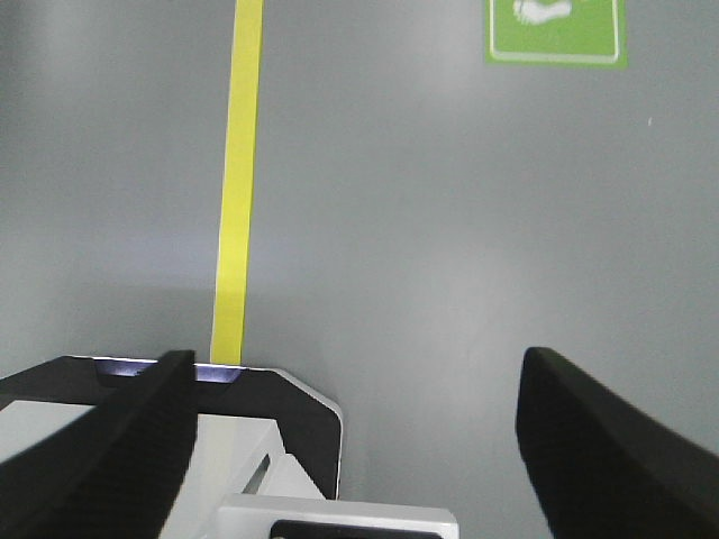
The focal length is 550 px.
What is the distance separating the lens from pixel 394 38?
1.056 meters

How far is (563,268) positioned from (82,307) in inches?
43.79

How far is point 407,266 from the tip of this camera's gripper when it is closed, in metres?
0.886

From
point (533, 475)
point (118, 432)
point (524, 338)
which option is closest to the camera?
point (118, 432)

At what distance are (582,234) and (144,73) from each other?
93.3 cm

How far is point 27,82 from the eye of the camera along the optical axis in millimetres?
1033

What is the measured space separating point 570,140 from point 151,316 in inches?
38.34

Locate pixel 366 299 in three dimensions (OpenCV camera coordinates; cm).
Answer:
(1.4, 8.7, 104.6)

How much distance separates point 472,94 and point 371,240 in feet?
1.054

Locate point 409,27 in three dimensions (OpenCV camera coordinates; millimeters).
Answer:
(94, -422, 1046)

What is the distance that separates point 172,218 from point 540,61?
838 mm

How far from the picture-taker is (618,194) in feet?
3.923

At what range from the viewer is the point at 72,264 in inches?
52.93

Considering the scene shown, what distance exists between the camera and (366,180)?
3.315ft

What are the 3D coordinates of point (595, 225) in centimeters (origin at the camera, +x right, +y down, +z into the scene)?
(51.1, -6.1, 121.3)

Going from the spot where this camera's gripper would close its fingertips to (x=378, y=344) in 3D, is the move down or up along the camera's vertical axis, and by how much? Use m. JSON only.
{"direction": "down", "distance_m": 0.140}

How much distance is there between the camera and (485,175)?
3.270 feet

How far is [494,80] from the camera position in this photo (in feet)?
3.361

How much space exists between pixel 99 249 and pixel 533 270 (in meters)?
0.899

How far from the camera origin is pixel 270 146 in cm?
100.9

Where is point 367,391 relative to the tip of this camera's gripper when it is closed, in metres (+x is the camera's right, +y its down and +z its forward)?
(0.017, 0.252, 1.017)

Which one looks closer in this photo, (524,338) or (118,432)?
(118,432)

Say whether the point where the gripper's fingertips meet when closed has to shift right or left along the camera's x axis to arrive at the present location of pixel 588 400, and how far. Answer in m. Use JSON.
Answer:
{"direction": "right", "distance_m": 0.038}

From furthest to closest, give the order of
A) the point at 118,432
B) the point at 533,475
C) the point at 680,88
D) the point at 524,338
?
1. the point at 680,88
2. the point at 524,338
3. the point at 533,475
4. the point at 118,432

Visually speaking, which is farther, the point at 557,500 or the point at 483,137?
the point at 483,137

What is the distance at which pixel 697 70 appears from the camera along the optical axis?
4.185 feet

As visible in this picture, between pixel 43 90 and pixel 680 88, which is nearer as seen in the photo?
pixel 43 90
